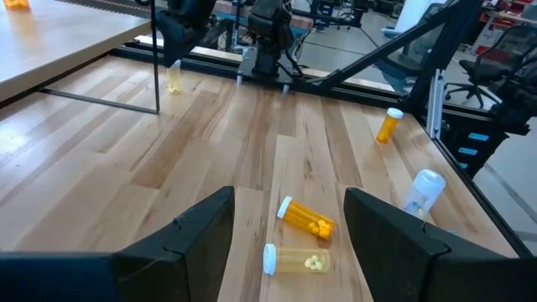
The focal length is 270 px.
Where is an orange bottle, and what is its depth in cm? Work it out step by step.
Location: (306, 220)
Opposite edges: (281, 206), (332, 233)
Apparent size = sqrt((332 - 281)**2 + (233 - 206)**2) = 58 px
Actual size ~ 6.3 cm
Depth = focal length * actual size / apparent size = 270 * 6.3 / 58 = 29.3 cm
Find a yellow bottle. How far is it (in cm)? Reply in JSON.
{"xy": [293, 260], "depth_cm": 26.2}
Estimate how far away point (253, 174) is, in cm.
37.2
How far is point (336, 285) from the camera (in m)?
0.263
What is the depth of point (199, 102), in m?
0.508
